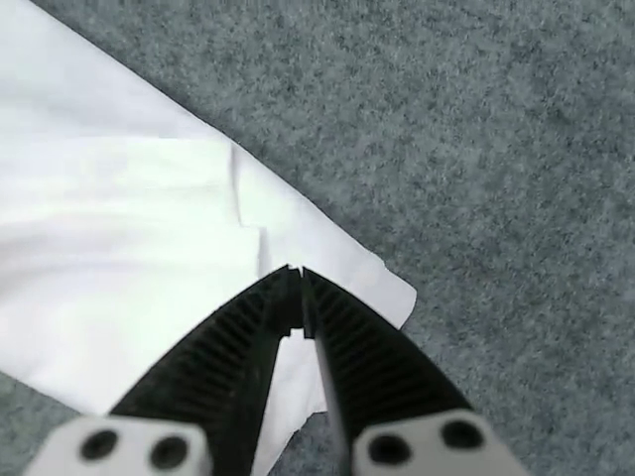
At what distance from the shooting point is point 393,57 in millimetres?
187

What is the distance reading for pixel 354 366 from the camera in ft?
0.31

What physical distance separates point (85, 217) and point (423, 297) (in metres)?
0.14

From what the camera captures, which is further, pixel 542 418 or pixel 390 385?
pixel 542 418

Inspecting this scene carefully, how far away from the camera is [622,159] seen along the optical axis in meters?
0.21

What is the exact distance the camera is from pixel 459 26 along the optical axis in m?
0.19

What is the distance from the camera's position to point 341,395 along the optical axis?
0.09 meters

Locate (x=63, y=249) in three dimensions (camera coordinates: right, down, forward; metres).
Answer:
(-0.096, 0.007, 0.174)

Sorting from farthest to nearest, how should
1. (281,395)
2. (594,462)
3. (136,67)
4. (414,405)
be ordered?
(594,462)
(281,395)
(136,67)
(414,405)

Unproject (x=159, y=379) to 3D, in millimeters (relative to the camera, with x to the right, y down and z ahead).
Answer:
(-31, 29, 90)

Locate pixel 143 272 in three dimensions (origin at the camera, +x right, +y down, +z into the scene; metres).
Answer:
(-0.068, 0.016, 0.180)

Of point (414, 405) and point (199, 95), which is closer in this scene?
point (414, 405)

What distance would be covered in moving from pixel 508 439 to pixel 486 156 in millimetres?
133

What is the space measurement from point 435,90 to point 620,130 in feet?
0.30

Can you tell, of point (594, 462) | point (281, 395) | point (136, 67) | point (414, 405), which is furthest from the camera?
point (594, 462)

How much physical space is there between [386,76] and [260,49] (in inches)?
2.07

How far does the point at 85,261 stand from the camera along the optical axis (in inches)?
6.94

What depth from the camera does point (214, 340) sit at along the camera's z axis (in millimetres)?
101

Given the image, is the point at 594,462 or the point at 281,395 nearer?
the point at 281,395

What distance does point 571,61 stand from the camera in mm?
199

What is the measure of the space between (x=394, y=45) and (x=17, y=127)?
0.491 feet

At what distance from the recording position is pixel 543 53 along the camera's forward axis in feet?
0.64

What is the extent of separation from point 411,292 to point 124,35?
0.15m
